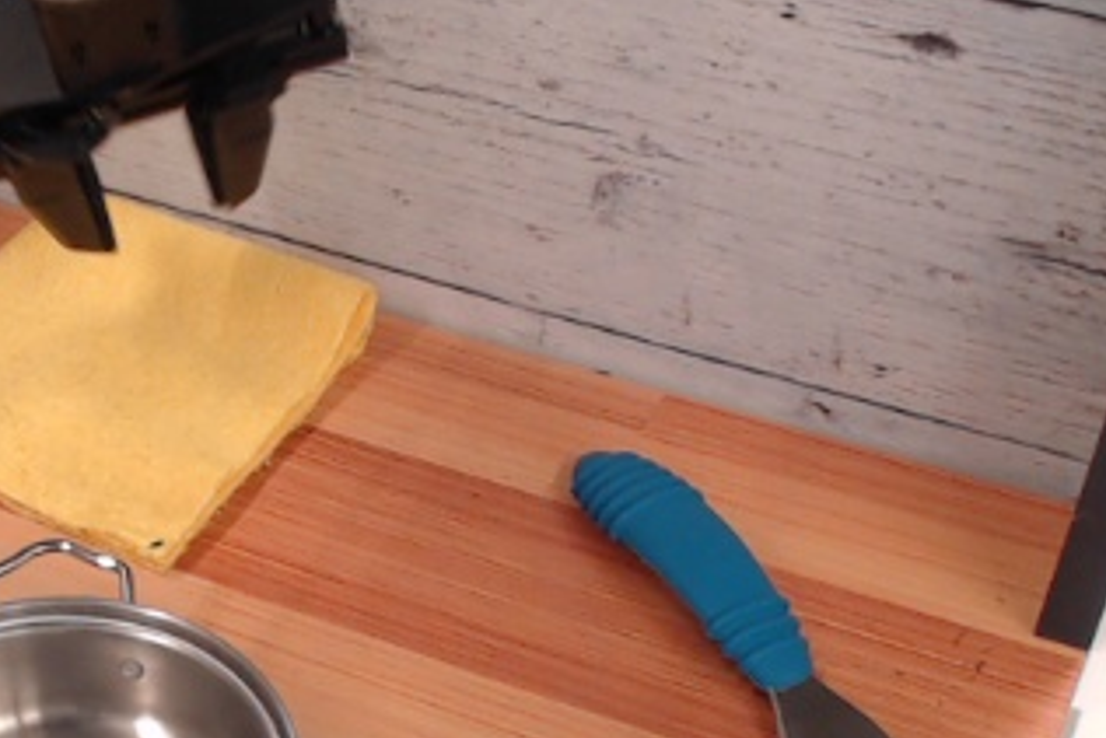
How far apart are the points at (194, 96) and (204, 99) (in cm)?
0.6
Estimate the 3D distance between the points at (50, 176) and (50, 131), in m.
0.010
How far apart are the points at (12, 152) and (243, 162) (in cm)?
5.9
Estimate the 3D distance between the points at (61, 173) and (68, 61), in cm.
3.8
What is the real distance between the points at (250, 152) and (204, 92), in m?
0.024
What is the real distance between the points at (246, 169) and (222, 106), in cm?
3.1
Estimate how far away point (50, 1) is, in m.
0.422
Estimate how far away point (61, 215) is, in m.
0.504
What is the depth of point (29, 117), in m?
0.478
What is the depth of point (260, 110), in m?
0.486
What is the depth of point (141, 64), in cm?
46.1
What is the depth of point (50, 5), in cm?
42.3
